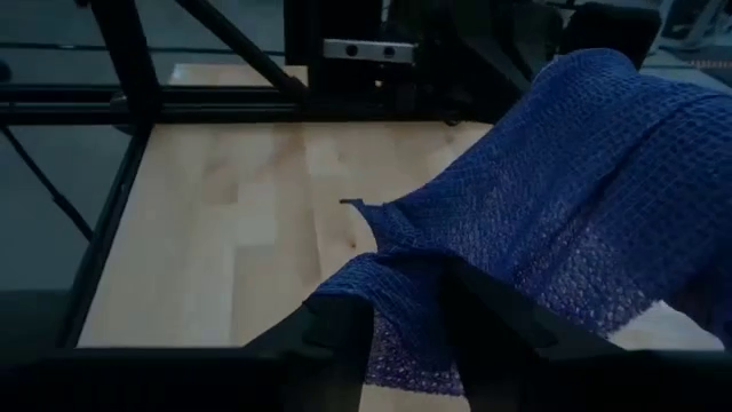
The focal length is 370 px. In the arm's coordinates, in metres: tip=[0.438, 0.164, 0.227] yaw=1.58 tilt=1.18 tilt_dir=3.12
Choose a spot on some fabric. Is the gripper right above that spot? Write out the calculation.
Fabric: at (580, 204)
Where the gripper would land: (405, 270)
Gap right in the picture ~ 0.049 m
Gap up in the picture ~ 0.013 m
Picture right, in the arm's axes = (cos(yaw), sin(yaw)) = (cos(1.58), sin(1.58)) = (-0.009, 1.000)
Picture up, in the arm's axes = (-sin(yaw), cos(yaw)) = (-1.000, -0.009)
Move = gap right * picture right + gap up * picture up = 0.049 * (-0.009, 1.000) + 0.013 * (-1.000, -0.009) = (-0.013, 0.049) m
Target = tip + move = (0.438, 0.164) + (-0.013, 0.049) = (0.425, 0.213) m
Length of the move = sqrt((-0.013)**2 + 0.049**2) = 0.051 m
Lined up (within 0.02 m)? 0.051 >= 0.02, so no
